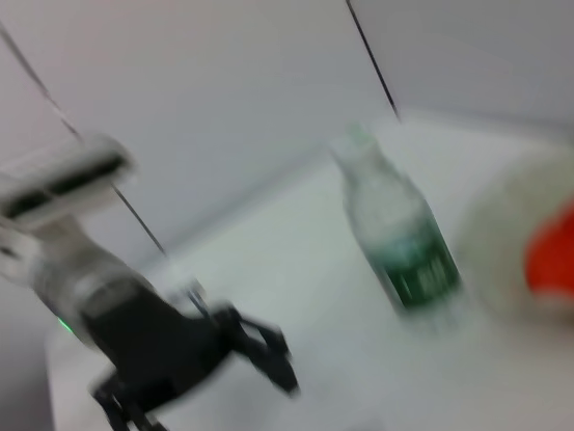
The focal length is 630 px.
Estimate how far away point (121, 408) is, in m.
0.386
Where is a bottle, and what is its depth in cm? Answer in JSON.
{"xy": [390, 217], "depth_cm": 44.4}
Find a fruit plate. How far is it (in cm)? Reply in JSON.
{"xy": [527, 196], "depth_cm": 51.7}
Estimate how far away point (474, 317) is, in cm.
49.0
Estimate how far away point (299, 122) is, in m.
0.916
